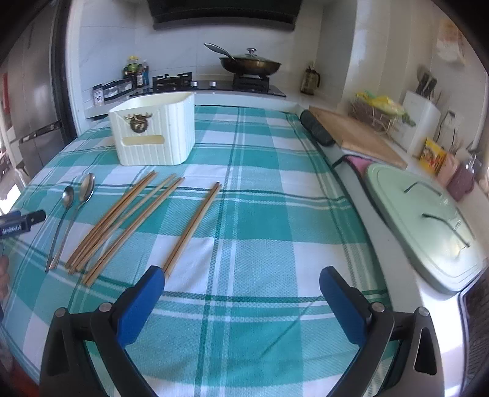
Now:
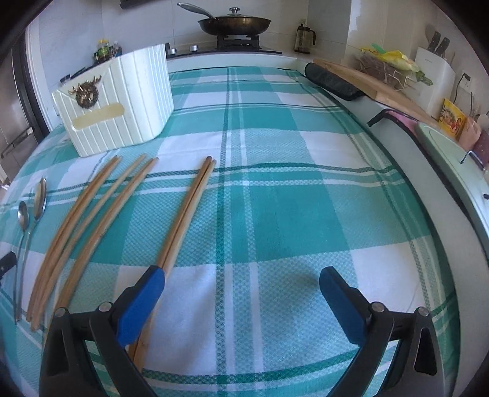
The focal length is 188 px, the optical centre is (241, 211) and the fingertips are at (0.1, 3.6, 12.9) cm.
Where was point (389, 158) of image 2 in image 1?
[343, 190]
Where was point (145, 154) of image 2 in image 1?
[175, 174]
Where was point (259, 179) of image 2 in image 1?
[245, 199]
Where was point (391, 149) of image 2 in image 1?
[346, 184]
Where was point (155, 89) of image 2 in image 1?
[185, 130]
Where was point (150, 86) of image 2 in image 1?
[184, 128]
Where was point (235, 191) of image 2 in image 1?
[230, 203]
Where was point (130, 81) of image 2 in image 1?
[172, 122]
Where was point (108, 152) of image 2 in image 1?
[146, 166]
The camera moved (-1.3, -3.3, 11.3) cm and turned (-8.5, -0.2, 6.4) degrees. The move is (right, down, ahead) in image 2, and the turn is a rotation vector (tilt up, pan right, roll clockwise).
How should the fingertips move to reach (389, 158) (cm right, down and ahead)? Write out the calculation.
Match in image 1: (343, 190)
Lens distortion: too large to triangulate
Depth ≈ 18.4 cm
Right of the camera ≈ 19.6 cm
Down from the camera ≈ -7.0 cm
From the fingertips = (right, down, depth) - fingertips = (19.6, -7.0, 18.4) - (0.1, 3.6, 12.9) = (19.5, -10.6, 5.5) cm
Between the fingers? no
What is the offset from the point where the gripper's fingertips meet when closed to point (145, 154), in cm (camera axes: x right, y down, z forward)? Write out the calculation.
Match in image 1: (175, 174)
Lens distortion: too large to triangulate
Depth ≈ 19.3 cm
Right of the camera ≈ -11.2 cm
Down from the camera ≈ -6.6 cm
From the fingertips = (right, down, depth) - fingertips = (-11.2, -6.6, 19.3) - (0.1, 3.6, 12.9) = (-11.3, -10.2, 6.4) cm
Between the fingers? no
